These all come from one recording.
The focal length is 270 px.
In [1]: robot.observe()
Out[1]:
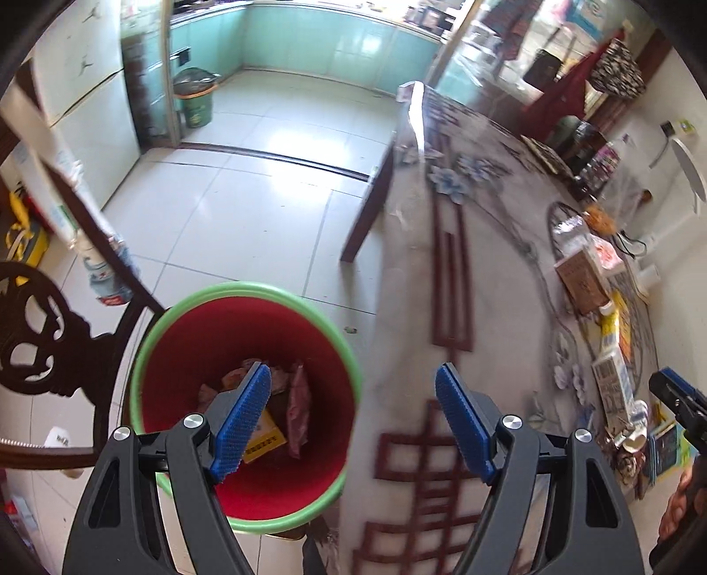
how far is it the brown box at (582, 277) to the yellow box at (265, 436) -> 50.4cm
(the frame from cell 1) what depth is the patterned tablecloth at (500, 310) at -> 24.4cm
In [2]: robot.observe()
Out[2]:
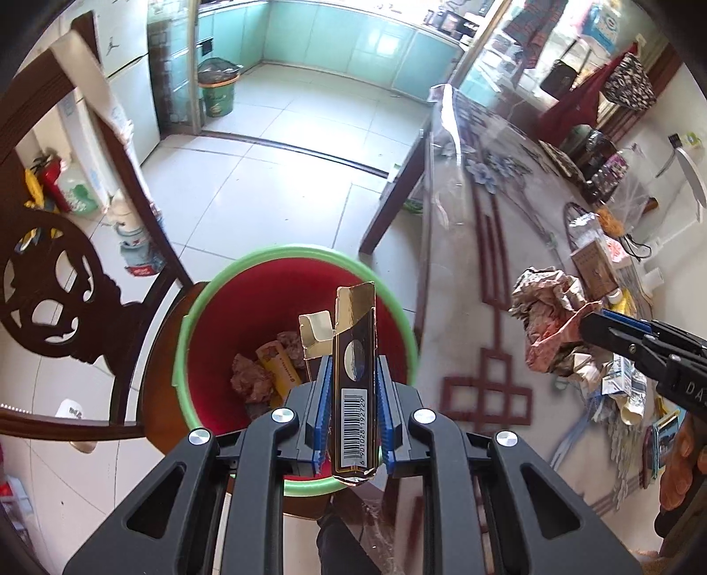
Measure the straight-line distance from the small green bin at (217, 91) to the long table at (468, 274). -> 175.5cm
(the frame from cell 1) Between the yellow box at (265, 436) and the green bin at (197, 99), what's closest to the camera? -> the yellow box
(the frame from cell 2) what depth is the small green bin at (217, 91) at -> 111.4cm
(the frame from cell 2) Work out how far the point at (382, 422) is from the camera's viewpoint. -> 8.4cm
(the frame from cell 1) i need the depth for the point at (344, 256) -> 107.2cm
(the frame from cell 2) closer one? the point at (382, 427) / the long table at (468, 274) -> the point at (382, 427)
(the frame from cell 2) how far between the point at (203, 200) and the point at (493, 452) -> 130.0cm
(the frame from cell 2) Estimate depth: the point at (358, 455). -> 9.3cm
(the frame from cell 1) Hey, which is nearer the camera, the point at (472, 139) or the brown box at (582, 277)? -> the brown box at (582, 277)
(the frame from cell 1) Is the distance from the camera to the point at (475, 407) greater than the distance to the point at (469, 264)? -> no
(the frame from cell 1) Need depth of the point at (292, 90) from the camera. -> 165.7cm
